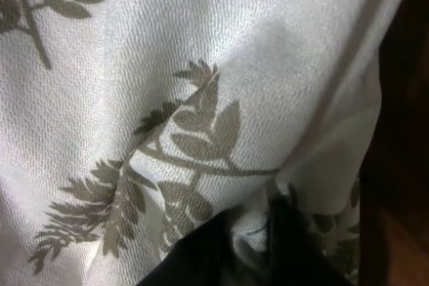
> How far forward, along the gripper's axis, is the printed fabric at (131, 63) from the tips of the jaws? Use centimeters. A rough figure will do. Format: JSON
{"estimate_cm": 1}
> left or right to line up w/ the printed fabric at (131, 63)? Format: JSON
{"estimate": "left"}
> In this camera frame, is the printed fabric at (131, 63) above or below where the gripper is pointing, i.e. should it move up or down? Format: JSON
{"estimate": "up"}
